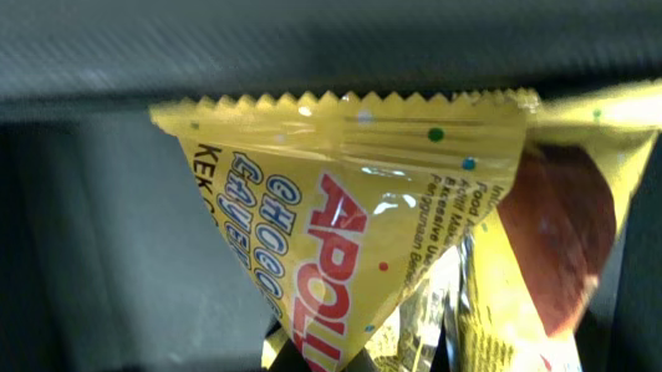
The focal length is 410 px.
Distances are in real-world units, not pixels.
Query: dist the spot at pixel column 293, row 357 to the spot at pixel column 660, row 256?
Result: ~0.12 m
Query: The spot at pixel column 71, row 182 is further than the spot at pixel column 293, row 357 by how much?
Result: ~0.05 m
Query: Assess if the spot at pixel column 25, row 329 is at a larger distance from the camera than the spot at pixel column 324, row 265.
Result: yes
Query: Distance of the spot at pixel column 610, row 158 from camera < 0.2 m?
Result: yes
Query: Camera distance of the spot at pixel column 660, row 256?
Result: ~0.12 m
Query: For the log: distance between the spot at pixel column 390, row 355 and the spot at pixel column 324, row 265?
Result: ~0.06 m
